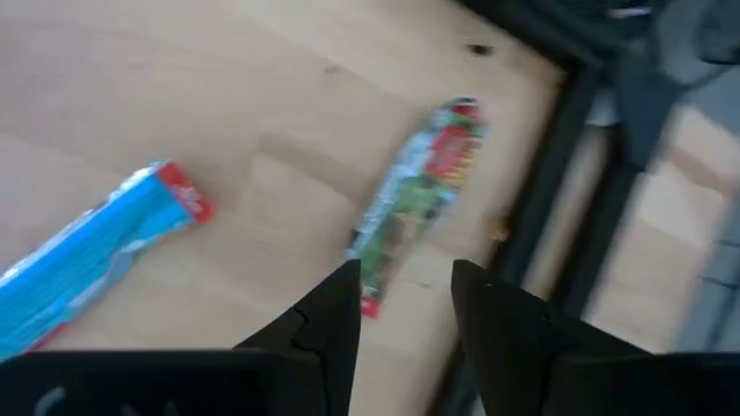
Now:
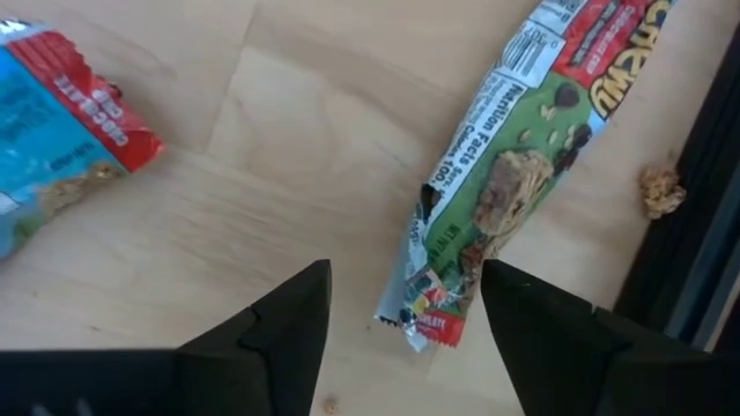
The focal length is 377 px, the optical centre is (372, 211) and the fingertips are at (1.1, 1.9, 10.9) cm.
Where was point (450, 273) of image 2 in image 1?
[368, 277]
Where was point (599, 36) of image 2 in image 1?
[447, 150]
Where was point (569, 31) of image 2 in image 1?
[432, 147]
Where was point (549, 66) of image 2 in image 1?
[421, 165]
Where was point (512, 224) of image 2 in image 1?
[403, 250]
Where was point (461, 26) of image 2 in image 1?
[375, 139]
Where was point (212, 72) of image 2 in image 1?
[239, 168]
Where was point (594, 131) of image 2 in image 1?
[447, 199]
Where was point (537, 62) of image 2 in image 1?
[414, 163]
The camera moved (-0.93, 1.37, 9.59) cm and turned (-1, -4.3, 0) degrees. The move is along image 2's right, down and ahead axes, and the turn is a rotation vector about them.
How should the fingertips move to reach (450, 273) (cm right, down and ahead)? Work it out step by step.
Match in image 1: (368, 277)
Lens distortion: small
Corrected for the turn = (368, 277) rotated by (1, 4.3, 0) degrees = (396, 270)
Parallax in x = 396 - 450 = -54 px
Pixels from centre = 396 - 372 = 24 px
Depth = (focal length * move right - pixels from centre * move ahead) / parallax = (377 * (-0.93) - 24 * 9.59) / (-54) = (-350.61 - 230.16) / (-54) = -580.77 / (-54) = 10.8 cm
Right of the camera = (x - centre x) * depth / focal length = (450 - 372) * 10.8 / 377 = 2.2 cm
Down from the camera = (y - centre y) * depth / focal length = (273 - 211) * 10.8 / 377 = 1.8 cm
Offset = (right, down, depth) - fingertips = (2.2, 1.8, 10.8) - (1.1, 1.9, 10.9) = (1.1, -0.1, -0.1) cm
Between the fingers? yes
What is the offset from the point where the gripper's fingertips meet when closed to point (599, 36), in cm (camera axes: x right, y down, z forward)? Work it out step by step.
Match in image 1: (447, 150)
Lens distortion: small
Corrected for the turn = (447, 150) rotated by (1, 4.3, 0) degrees = (477, 142)
Parallax in x = 477 - 599 = -122 px
Pixels from centre = 477 - 372 = 105 px
Depth = (focal length * move right - pixels from centre * move ahead) / parallax = (377 * (-0.93) - 105 * 9.59) / (-122) = (-350.61 - 1006.95) / (-122) = -1357.56 / (-122) = 11.1 cm
Right of the camera = (x - centre x) * depth / focal length = (599 - 372) * 11.1 / 377 = 6.7 cm
Down from the camera = (y - centre y) * depth / focal length = (36 - 211) * 11.1 / 377 = -5.2 cm
Offset = (right, down, depth) - fingertips = (6.7, -5.2, 11.1) - (1.1, 1.9, 10.9) = (5.6, -7.1, 0.2) cm
Between the fingers? no
